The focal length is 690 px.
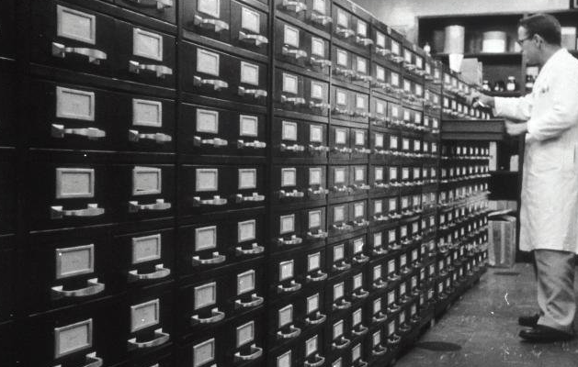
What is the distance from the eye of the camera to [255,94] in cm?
204

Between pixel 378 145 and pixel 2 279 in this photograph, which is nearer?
pixel 2 279

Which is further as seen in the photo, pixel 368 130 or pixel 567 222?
pixel 567 222

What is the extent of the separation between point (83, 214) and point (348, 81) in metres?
1.70

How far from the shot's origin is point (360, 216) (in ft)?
9.91

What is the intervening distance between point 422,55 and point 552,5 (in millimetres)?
3496

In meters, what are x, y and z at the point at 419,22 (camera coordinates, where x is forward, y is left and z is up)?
(7.35, -1.38, 1.71)

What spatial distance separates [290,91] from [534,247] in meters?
2.21

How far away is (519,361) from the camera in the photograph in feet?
11.5

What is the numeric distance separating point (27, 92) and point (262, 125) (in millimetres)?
993

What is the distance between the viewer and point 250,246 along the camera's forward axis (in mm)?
2088

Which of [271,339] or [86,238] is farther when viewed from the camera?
[271,339]

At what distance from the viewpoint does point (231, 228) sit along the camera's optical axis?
1.96 meters

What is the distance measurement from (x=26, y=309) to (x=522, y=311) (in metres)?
3.99

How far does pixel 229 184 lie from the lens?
1940mm

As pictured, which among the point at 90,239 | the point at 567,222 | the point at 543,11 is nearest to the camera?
the point at 90,239

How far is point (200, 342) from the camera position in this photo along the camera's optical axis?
1827 millimetres

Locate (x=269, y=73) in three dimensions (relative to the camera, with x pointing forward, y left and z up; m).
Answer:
(2.15, 0.06, 0.34)

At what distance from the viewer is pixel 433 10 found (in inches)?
289

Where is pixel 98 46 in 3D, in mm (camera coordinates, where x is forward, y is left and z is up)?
(1395, 386, 279)

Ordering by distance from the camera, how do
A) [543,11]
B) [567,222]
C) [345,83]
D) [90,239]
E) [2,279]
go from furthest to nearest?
[543,11] → [567,222] → [345,83] → [90,239] → [2,279]

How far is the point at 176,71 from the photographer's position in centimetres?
166

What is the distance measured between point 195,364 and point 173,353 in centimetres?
11
